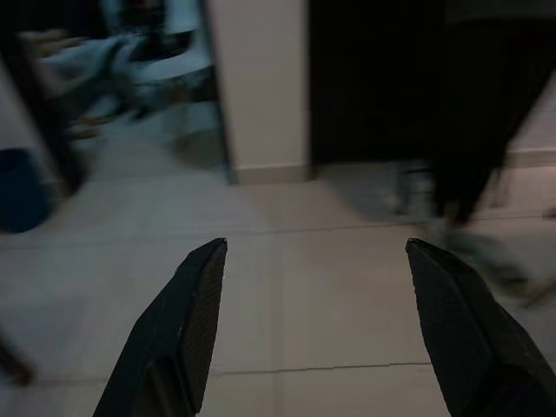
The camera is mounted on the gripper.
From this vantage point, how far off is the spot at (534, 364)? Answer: It's about 64 mm away.
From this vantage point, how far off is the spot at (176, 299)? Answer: It's about 75 mm away.
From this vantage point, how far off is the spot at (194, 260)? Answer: It's about 91 mm away.
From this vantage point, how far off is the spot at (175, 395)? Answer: It's about 70 mm away.
